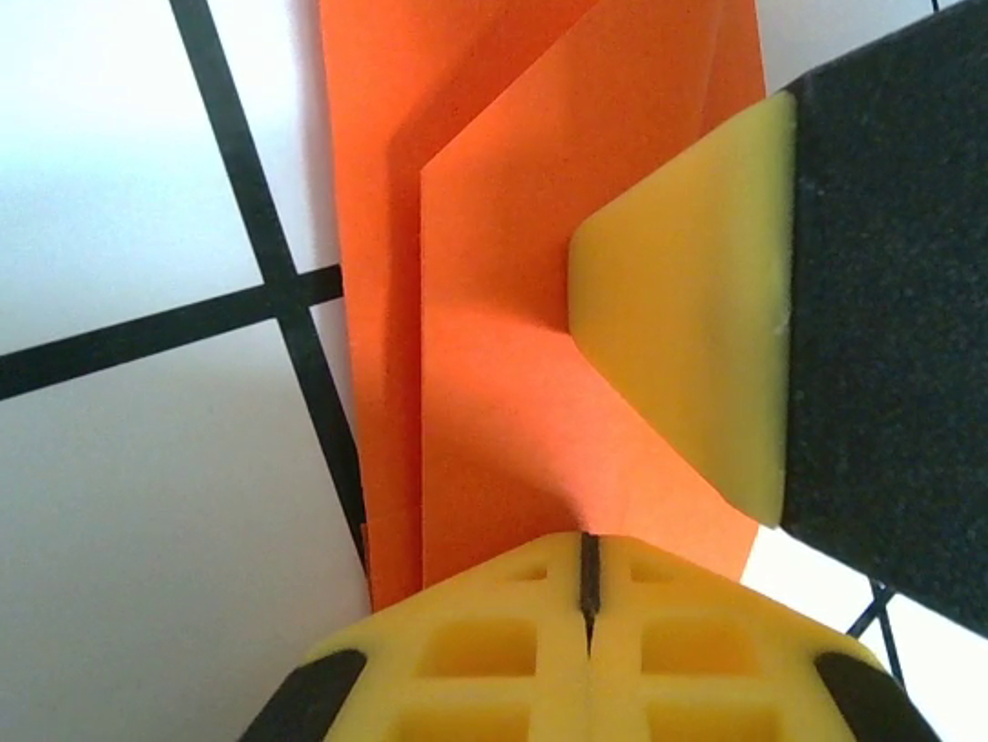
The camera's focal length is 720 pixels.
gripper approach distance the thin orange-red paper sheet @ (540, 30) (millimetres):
46
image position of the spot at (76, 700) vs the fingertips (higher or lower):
lower
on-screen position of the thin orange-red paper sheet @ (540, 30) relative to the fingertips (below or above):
above
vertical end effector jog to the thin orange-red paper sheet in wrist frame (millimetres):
up: 62
